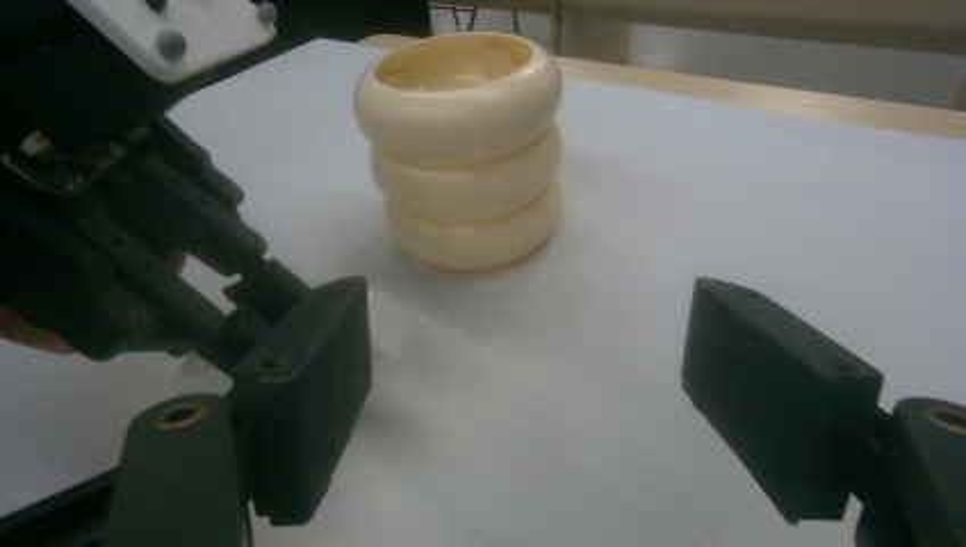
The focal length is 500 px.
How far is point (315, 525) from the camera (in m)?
0.18
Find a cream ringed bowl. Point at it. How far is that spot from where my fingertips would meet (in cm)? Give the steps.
Where the fingertips would meet: at (521, 302), depth ≈ 11.2 cm
Cream ringed bowl: at (456, 96), depth ≈ 21.2 cm
Forward = object depth − fingertip depth = 21.2 − 11.2 = 10.0 cm
Right of the fingertips ≈ -2.0 cm
Down from the fingertips ≈ -8.2 cm
Distance = √(forward² + right² + down²) = √(10.0² + (-2.0)² + (-8.2)²) = 13.1 cm
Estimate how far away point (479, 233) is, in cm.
25.4
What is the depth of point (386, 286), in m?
0.28
